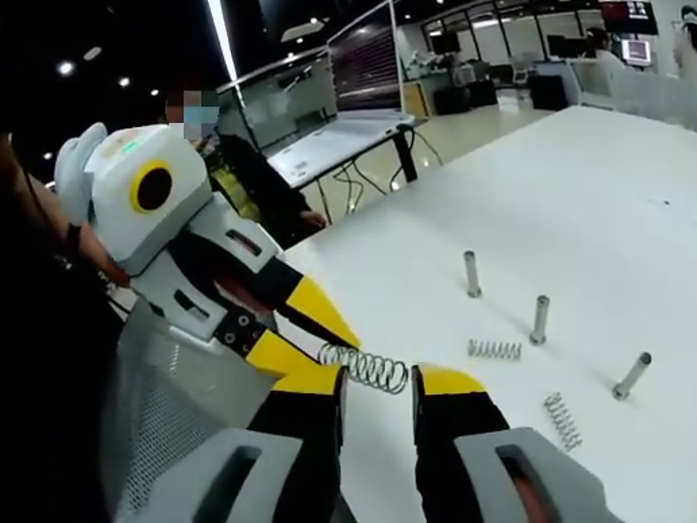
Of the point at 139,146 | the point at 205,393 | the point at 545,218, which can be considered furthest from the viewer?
the point at 545,218

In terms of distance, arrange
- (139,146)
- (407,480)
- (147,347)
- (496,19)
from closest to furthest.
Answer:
(139,146) → (407,480) → (147,347) → (496,19)

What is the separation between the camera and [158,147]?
107 millimetres

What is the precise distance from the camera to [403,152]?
0.71 meters

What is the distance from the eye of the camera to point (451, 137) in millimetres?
3226

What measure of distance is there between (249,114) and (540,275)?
606.2cm

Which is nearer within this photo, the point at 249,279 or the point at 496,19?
the point at 249,279

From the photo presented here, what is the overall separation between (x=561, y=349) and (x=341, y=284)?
0.988 ft

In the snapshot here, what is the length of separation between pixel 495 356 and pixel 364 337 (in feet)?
0.48

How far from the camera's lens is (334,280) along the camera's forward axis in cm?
43.1

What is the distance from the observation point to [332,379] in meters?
0.10

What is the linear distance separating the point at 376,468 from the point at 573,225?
38.6cm

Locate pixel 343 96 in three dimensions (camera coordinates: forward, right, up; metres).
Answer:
(0.664, -0.020, 0.432)

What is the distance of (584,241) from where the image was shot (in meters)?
0.28

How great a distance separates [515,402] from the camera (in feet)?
0.62

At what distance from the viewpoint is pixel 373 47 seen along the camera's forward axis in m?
0.45

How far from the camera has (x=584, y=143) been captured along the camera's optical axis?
470 millimetres

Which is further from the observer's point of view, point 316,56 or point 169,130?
point 316,56

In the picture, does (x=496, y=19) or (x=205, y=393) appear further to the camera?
(x=496, y=19)

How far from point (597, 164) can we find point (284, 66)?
6.14 m

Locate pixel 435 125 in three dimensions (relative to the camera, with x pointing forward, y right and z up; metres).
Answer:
(3.996, 1.351, 2.149)

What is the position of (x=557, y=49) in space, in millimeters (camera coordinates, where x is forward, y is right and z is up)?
(2752, 3372, 3469)

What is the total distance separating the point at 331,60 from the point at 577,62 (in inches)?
79.54
